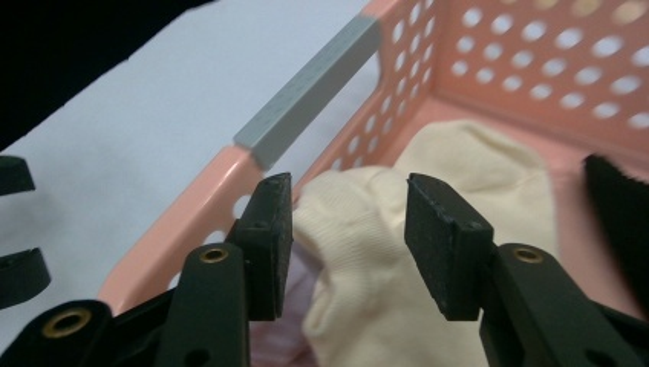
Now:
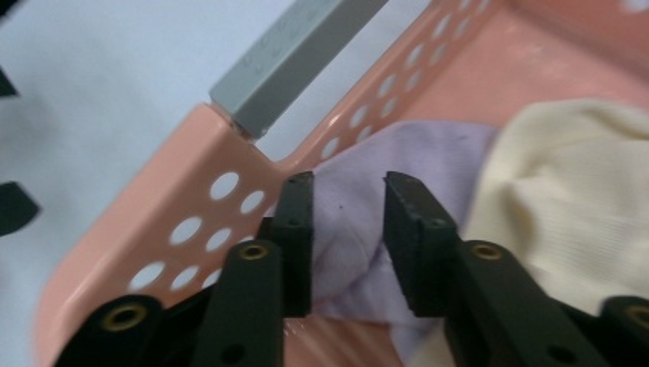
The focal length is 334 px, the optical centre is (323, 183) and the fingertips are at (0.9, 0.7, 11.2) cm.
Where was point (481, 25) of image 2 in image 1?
[415, 108]
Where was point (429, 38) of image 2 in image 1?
[379, 112]
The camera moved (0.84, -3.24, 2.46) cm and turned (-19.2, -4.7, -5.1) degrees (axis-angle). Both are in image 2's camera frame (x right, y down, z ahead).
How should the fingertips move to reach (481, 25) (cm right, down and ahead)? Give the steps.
Same point in image 1: (415, 108)
Lens distortion: small
Corrected for the turn = (415, 108) rotated by (19.2, 4.7, 5.1) degrees = (475, -17)
Shift in y = -17 - 25 = -42 px
Pixels from centre = -17 - 183 = -200 px
Depth = (focal length × move down - pixels from centre × move ahead) / shift = (334 × (-3.24) - (-200) × 2.46) / (-42) = (-1082.16 - (-492)) / (-42) = -590.16 / (-42) = 14.1 cm
Right of the camera = (x - centre x) × depth / focal length = (481 - 323) × 14.1 / 334 = 6.7 cm
Down from the camera = (y - centre y) × depth / focal length = (25 - 183) × 14.1 / 334 = -6.7 cm
Offset = (right, down, depth) - fingertips = (6.7, -6.7, 14.1) - (0.9, 0.7, 11.2) = (5.8, -7.4, 2.9) cm
Between the fingers? no
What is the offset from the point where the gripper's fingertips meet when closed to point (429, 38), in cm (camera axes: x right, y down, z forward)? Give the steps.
Same point in image 1: (379, 112)
Lens distortion: small
Corrected for the turn = (379, 112) rotated by (19.2, 4.7, 5.1) degrees = (431, -14)
Shift in y = -14 - 38 = -52 px
Pixels from centre = -14 - 183 = -197 px
Depth = (focal length × move down - pixels from centre × move ahead) / shift = (334 × (-3.24) - (-197) × 2.46) / (-52) = (-1082.16 - (-484.62)) / (-52) = -597.54 / (-52) = 11.5 cm
Right of the camera = (x - centre x) × depth / focal length = (429 - 323) × 11.5 / 334 = 3.6 cm
Down from the camera = (y - centre y) × depth / focal length = (38 - 183) × 11.5 / 334 = -5.0 cm
Offset = (right, down, depth) - fingertips = (3.6, -5.0, 11.5) - (0.9, 0.7, 11.2) = (2.7, -5.7, 0.3) cm
Between the fingers? no
